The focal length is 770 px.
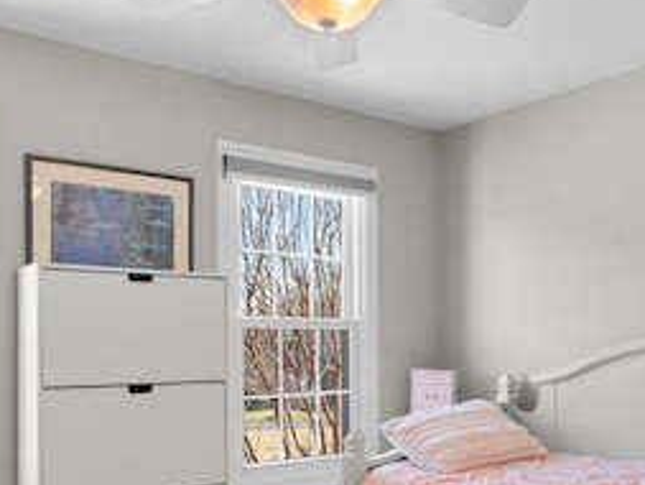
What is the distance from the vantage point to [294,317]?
13.0 ft

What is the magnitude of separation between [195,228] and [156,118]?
19.8 inches

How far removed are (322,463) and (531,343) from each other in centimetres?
125

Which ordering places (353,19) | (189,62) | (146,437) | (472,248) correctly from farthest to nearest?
1. (472,248)
2. (189,62)
3. (146,437)
4. (353,19)

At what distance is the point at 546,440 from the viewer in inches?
140

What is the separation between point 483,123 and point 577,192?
2.59 feet

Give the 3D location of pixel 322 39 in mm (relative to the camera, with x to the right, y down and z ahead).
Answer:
(10, -558, 2259)

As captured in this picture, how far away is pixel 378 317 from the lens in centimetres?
412

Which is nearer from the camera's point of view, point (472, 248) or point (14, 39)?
point (14, 39)

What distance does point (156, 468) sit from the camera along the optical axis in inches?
119

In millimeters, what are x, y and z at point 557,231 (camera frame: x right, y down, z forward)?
(1174, -50, 3770)

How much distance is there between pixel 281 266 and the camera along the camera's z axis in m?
4.00

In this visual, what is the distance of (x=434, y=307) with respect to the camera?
4.36 meters

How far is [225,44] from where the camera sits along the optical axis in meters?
3.35

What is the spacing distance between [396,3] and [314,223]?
147cm

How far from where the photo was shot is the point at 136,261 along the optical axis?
3.44m

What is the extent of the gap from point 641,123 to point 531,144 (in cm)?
64

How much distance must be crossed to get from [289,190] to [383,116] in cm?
68

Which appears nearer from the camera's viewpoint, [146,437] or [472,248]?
[146,437]

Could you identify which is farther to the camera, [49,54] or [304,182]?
[304,182]

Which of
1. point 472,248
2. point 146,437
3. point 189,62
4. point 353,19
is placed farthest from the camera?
point 472,248

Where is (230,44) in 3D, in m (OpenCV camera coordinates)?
(-0.36, -0.80, 3.35)

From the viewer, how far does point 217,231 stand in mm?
3673
